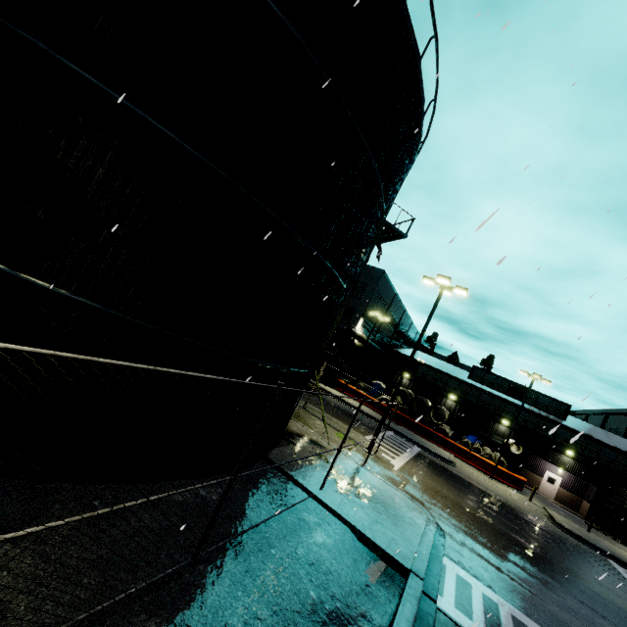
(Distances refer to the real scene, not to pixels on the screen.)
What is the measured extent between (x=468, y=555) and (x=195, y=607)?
32.9 feet

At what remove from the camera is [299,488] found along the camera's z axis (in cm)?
911

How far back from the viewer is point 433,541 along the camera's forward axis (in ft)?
33.1

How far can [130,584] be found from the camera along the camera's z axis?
4.23 m

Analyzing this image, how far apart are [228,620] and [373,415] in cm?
2671

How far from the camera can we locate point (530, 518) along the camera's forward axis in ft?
66.9

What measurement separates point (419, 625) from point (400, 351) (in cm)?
3895

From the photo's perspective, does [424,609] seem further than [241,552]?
Yes

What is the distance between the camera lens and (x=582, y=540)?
824 inches

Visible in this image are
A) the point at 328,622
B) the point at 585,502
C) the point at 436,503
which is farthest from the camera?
the point at 585,502

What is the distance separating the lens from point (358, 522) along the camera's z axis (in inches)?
334

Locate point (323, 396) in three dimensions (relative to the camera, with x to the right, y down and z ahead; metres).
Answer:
(0.94, 7.53, 28.50)

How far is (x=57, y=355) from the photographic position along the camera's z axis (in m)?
2.37

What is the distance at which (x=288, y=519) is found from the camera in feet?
24.2

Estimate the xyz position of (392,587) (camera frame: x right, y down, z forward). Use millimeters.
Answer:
(1844, 6404, 7332)

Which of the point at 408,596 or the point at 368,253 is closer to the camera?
the point at 408,596

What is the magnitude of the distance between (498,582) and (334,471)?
19.0ft

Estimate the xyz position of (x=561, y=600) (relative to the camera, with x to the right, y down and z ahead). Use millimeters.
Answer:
(8411, 9705, 10617)

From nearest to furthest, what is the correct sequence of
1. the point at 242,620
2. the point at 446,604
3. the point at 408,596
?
the point at 242,620
the point at 408,596
the point at 446,604

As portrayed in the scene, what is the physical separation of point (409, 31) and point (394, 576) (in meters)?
13.7

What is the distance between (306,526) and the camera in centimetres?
744

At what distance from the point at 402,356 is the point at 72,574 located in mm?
41713

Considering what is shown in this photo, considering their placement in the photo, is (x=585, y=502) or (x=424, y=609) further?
(x=585, y=502)
